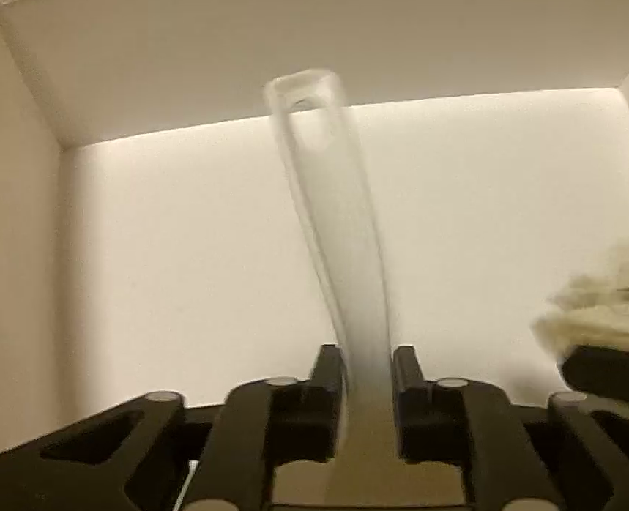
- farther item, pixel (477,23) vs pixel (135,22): pixel (477,23)
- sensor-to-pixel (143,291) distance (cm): 23.8
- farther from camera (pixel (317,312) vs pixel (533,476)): pixel (317,312)
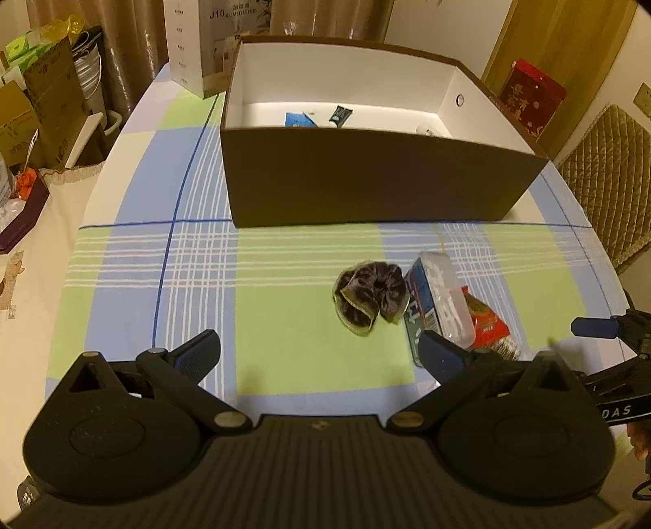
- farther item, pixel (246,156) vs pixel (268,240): pixel (268,240)
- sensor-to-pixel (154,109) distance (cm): 39.5
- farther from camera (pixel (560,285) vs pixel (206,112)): pixel (206,112)
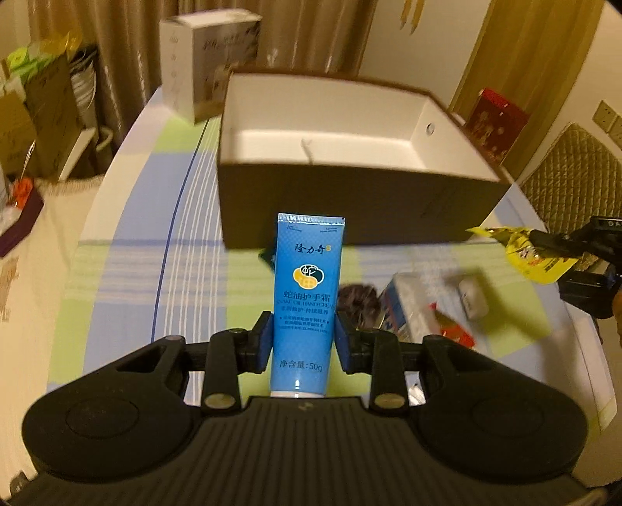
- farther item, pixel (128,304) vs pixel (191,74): pixel (191,74)
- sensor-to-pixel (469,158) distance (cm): 36.0
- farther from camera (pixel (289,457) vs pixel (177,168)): pixel (177,168)
